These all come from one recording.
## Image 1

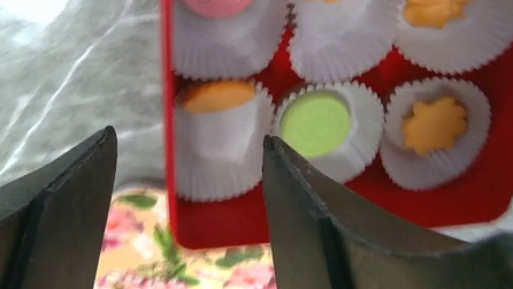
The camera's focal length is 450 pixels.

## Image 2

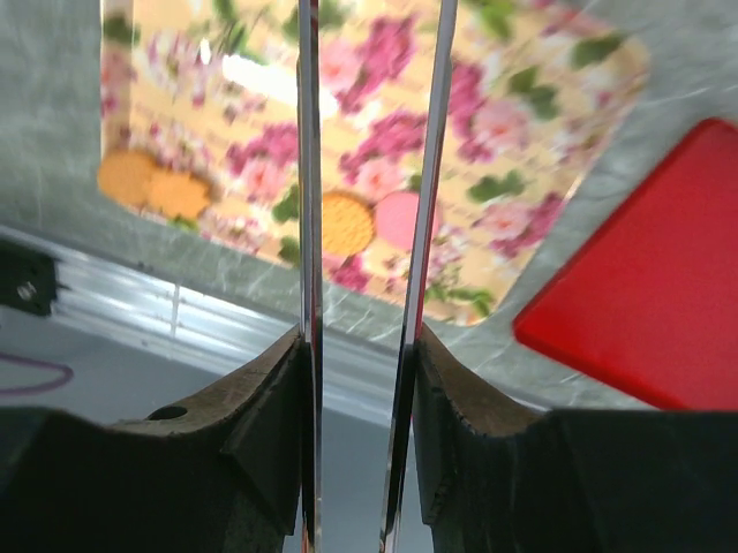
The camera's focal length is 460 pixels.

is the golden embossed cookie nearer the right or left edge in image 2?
left
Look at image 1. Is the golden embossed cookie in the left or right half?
right
